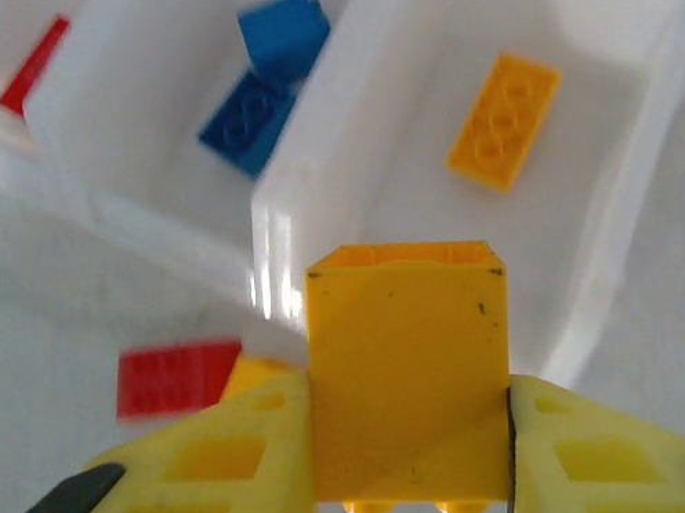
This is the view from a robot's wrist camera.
Estimate the camera's range to the flat yellow brick at (x=504, y=120). Give it in millimeters. No need to be exact. Say it as you would aloud. -> two hundred fifty-eight millimetres
How long is it, the flat yellow brick at (x=504, y=120) (millimeters)? No need to be exact. Say it as you would aloud. -> sixty-five millimetres
width of the flat yellow brick at (x=504, y=120) (millimeters)? No need to be exact. Say it as you would aloud. -> thirty-four millimetres
What depth would a depth sensor at the camera report for the yellow lego at (x=408, y=368) (millimeters)? No need to be exact. Say it as you would aloud. -> eighty-six millimetres
